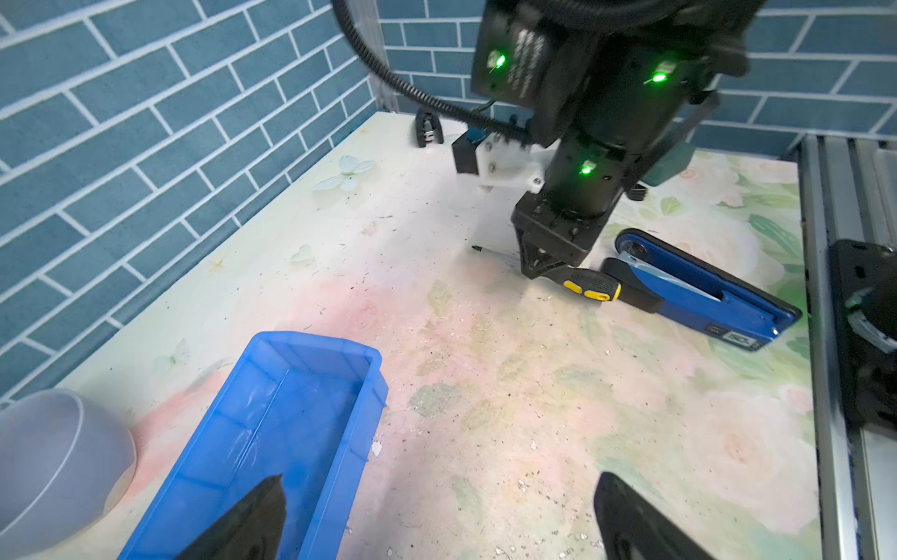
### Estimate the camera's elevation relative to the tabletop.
28.7 centimeters

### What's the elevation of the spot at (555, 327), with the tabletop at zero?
0.0 centimeters

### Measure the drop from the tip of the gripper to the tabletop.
18.3 centimeters

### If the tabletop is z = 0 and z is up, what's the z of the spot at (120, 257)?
4.8 centimeters

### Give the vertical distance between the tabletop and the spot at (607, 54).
21.7 centimeters

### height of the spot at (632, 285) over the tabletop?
3.2 centimeters

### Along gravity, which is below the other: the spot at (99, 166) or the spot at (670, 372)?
the spot at (670, 372)

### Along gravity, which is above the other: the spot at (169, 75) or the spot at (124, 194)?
the spot at (169, 75)

